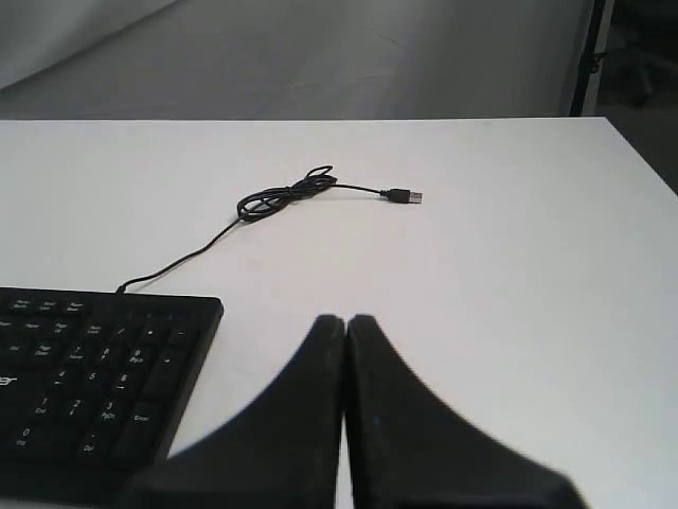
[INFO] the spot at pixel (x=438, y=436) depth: 6.7 centimeters
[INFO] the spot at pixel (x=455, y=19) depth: 103.1 centimeters
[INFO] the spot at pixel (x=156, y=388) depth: 28.8 centimeters
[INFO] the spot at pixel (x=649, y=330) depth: 35.3 centimeters
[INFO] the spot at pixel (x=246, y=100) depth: 109.0 centimeters
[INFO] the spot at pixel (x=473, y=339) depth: 34.8 centimeters
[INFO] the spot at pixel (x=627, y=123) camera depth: 242.8 centimeters
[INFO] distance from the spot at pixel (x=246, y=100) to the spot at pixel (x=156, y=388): 88.4 centimeters
